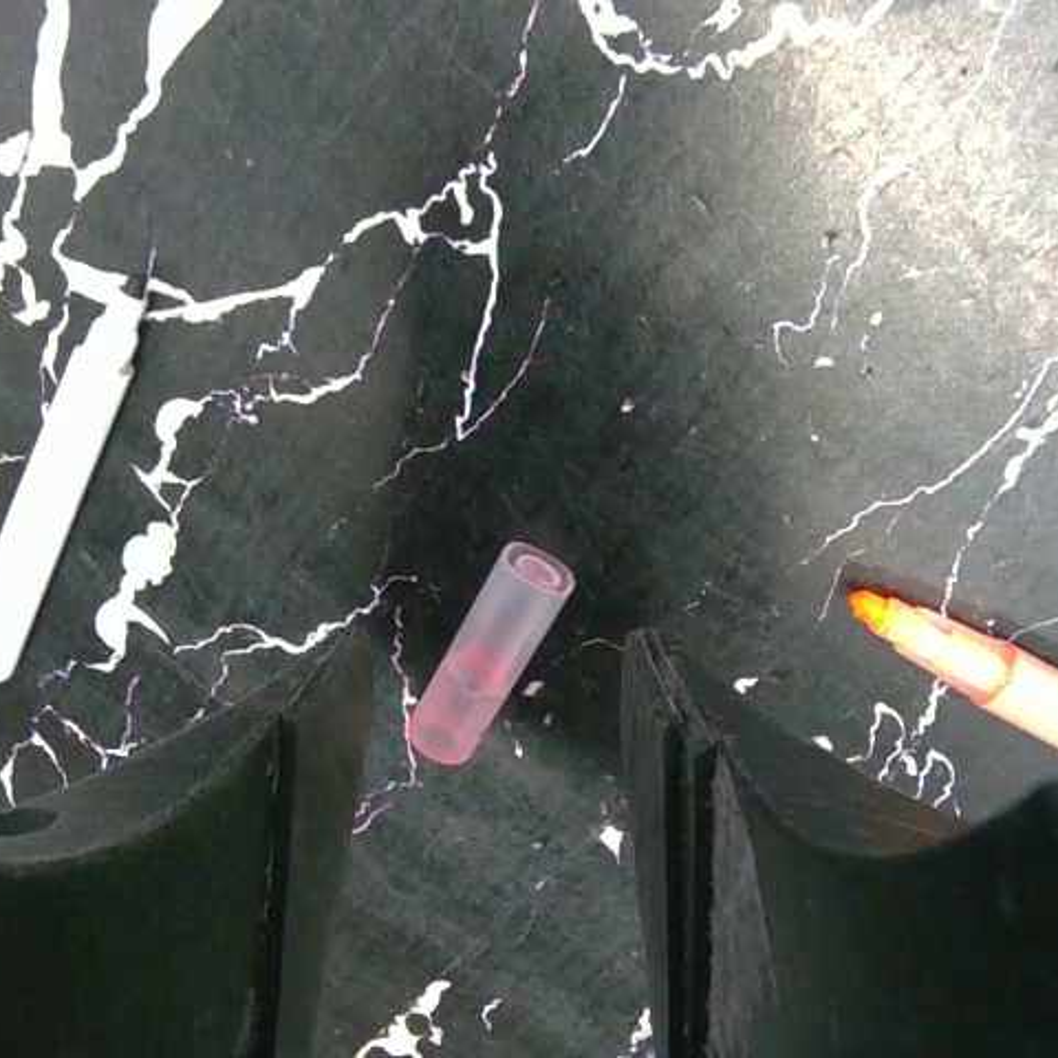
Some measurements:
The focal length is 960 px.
Input: Going from the top of the image toward the bottom, which do you get to later: the white pen at pixel [49, 490] or the orange pen at pixel [1045, 702]? Answer in JSON.
Output: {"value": "the orange pen"}
Input: From the camera's view, the white pen at pixel [49, 490] is not on which side of the pink cap at pixel [490, 655]: left or right? Answer in JSON.
Output: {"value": "right"}
Input: From the camera's view, can you rule out the pink cap at pixel [490, 655] being to the left of the orange pen at pixel [1045, 702]? Answer in JSON.
Output: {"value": "no"}
Input: Taking image rows numbered from the bottom, is the row of the white pen at pixel [49, 490] minus the row of the orange pen at pixel [1045, 702] positive or negative? Answer in JSON.
Output: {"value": "positive"}
Input: If this photo were printed on clear film and viewed from the front, would the orange pen at pixel [1045, 702] be on the right or left of the white pen at pixel [49, 490]? Answer in JSON.
Output: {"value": "right"}
